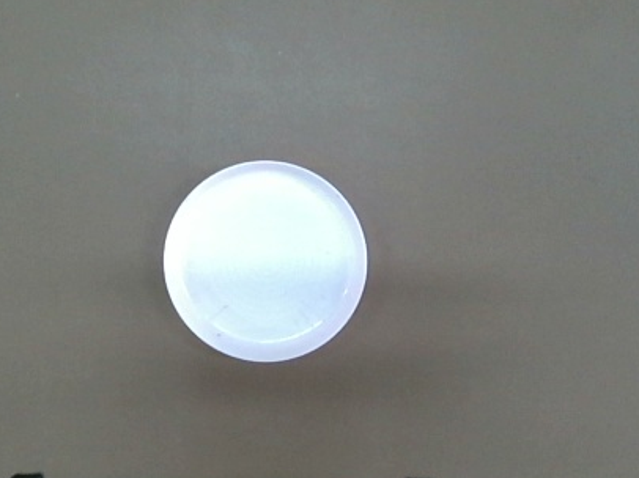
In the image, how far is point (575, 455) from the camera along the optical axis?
606 millimetres

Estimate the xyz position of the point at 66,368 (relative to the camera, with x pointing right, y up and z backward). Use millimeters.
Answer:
(-244, -126, -565)

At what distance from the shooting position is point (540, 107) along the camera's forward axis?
57.0 centimetres

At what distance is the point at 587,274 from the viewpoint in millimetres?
589

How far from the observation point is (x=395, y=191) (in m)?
0.57

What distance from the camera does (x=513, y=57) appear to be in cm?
56.4

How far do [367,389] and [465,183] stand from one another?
0.21m

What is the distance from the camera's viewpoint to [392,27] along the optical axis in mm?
554

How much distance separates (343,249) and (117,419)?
0.904 ft

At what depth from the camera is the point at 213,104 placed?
55.0 centimetres

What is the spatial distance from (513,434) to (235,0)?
48.4cm

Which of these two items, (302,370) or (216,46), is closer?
(216,46)

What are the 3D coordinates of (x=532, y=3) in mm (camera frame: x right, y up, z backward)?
(186, 206, -560)

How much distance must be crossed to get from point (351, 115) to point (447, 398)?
0.28m

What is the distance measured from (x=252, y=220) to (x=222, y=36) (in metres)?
0.17

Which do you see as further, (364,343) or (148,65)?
(364,343)

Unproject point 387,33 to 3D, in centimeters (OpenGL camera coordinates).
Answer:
(5.9, 18.1, -55.5)

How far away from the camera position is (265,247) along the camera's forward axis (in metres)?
0.56

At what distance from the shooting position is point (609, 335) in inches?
23.48

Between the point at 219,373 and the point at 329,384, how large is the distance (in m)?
0.11
